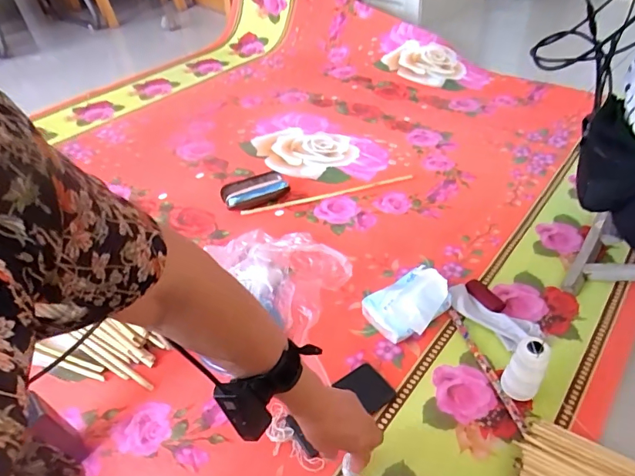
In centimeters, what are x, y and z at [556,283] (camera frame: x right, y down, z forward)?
(47.1, 8.8, 82.2)

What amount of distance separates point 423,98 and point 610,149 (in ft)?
2.861

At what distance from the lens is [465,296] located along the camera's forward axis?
31.80 inches

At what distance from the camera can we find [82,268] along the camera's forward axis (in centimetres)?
26.9

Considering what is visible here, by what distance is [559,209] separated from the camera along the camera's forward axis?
102.9 cm

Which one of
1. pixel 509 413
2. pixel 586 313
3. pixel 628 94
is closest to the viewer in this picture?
pixel 509 413

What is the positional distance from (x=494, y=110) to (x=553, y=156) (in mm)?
309

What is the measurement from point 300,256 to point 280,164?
0.408 meters

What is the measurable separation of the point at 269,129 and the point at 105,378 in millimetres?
874

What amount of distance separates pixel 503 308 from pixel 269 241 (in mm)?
476

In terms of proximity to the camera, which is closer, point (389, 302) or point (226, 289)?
point (226, 289)

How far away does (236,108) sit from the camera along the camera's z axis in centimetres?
150.1

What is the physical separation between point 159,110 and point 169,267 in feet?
4.388

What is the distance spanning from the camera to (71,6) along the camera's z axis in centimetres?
219.2

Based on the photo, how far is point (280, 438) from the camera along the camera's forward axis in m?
0.645

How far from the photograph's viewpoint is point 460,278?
0.852 m

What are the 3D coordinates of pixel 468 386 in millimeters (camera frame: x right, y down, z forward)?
(247, 241, 682)

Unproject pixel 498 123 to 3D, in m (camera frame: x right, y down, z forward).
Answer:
(0.561, -0.350, 1.341)

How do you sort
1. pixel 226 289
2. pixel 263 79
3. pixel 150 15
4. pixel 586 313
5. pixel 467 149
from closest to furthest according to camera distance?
pixel 226 289, pixel 586 313, pixel 467 149, pixel 263 79, pixel 150 15

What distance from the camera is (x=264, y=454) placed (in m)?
0.636

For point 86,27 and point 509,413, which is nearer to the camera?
point 509,413

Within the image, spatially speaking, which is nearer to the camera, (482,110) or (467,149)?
(467,149)

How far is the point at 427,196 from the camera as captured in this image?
1.075m
